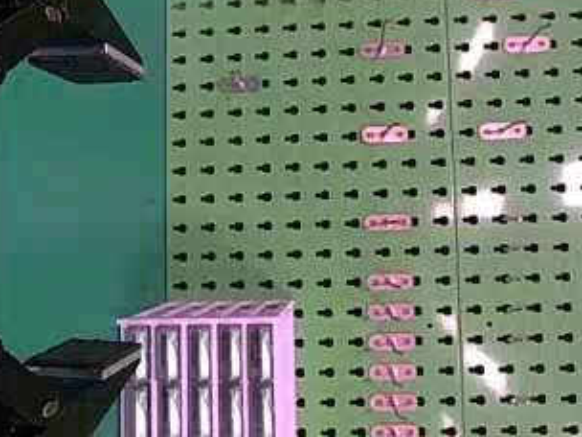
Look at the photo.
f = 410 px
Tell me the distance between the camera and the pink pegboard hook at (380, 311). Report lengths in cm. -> 69.0 cm.
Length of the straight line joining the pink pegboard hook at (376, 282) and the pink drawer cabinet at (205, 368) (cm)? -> 29.9 cm.
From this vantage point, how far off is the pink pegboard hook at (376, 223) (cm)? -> 70.1 cm.
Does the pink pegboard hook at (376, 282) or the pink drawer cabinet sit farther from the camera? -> The pink pegboard hook.
